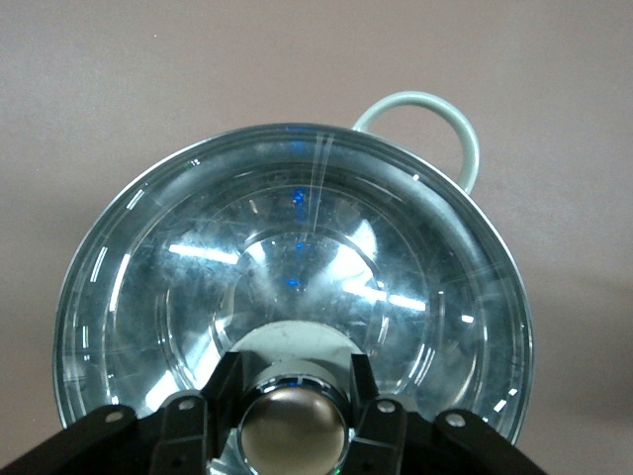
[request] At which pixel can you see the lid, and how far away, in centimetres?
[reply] (x=298, y=287), 20.5 cm
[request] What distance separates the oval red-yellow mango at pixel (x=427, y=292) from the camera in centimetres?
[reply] Oval red-yellow mango not found.
